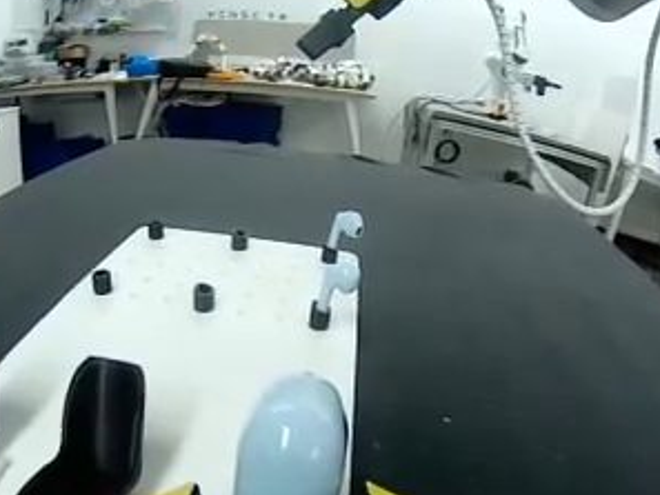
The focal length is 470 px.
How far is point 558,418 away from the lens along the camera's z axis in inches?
8.06

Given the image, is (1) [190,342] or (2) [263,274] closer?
(1) [190,342]

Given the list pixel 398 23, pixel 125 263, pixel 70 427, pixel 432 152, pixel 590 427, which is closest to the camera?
pixel 70 427

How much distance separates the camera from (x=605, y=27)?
2516 mm

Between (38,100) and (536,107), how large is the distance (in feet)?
11.288

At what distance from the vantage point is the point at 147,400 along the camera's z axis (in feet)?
0.556

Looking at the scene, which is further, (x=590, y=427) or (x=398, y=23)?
(x=398, y=23)

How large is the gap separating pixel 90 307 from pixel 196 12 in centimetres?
316.0

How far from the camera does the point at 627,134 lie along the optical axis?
7.908 ft

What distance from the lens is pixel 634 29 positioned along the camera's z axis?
248.7 cm

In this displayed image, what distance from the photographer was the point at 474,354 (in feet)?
0.815

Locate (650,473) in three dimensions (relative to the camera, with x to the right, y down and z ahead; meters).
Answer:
(0.161, 0.102, 0.171)

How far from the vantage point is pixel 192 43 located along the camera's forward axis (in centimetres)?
287.6

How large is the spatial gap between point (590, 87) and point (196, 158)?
2.983 metres

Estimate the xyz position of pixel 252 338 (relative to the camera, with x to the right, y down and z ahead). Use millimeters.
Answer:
(-37, 43, 220)

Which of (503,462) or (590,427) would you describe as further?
(590,427)

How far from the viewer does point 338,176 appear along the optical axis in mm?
568

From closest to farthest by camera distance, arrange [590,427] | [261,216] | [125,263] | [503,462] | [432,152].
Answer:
[503,462]
[590,427]
[125,263]
[261,216]
[432,152]

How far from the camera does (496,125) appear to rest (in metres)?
2.132

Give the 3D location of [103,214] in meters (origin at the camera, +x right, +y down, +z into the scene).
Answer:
(-0.192, -0.033, 0.369)

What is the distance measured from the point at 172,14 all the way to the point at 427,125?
1.915 meters

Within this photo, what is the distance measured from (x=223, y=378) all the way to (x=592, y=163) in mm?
2424

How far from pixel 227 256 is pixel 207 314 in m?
0.072
